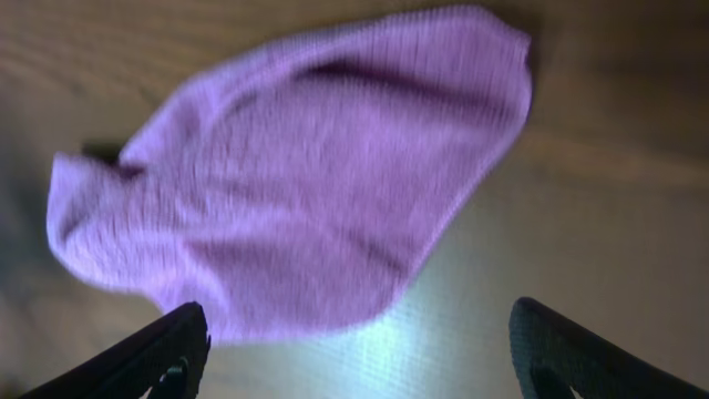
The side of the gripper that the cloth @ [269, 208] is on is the left.
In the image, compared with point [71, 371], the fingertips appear higher.
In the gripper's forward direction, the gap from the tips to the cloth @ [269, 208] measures 11 centimeters.
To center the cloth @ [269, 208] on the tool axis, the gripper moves 5 centimeters to the left and 2 centimeters down.
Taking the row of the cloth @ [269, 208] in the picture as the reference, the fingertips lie below it.
